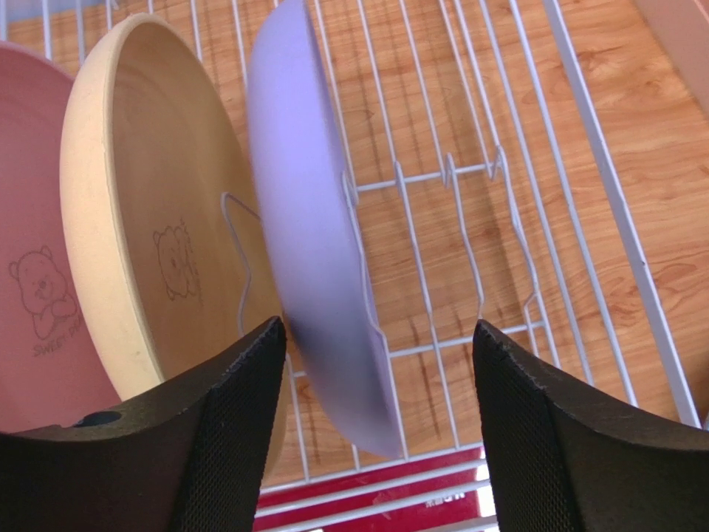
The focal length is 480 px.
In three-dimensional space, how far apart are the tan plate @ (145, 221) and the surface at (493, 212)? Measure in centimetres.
Roughly 23.4 cm.
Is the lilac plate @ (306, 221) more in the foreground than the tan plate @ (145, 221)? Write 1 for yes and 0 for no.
1
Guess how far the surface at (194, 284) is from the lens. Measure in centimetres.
Around 22.5 cm.
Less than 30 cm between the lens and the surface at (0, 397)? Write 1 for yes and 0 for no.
1
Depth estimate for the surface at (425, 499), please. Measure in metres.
About 0.290 m.
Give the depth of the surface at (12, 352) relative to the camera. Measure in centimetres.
It's about 19.2 cm away.
